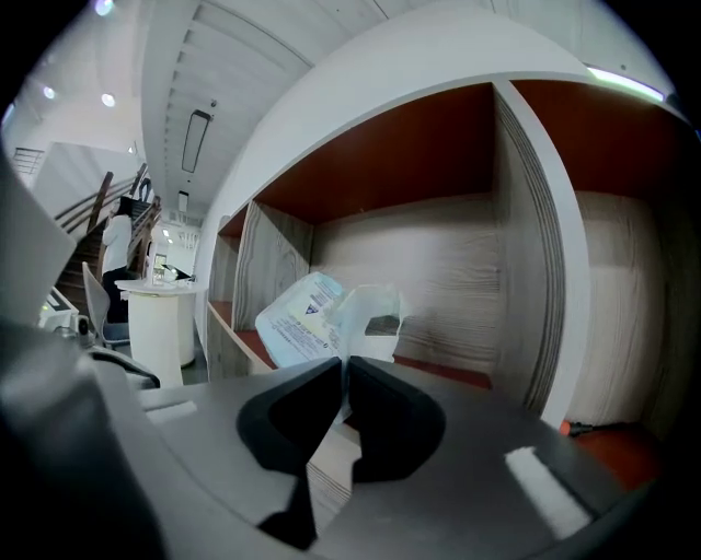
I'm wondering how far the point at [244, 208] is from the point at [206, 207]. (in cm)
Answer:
454.9 cm
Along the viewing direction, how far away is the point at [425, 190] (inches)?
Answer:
6.9 in
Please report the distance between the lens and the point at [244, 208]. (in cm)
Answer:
25.2 cm
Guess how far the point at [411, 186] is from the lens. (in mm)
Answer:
173 mm
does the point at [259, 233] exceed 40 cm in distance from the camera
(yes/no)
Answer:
no
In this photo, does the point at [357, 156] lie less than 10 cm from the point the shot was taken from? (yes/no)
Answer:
no
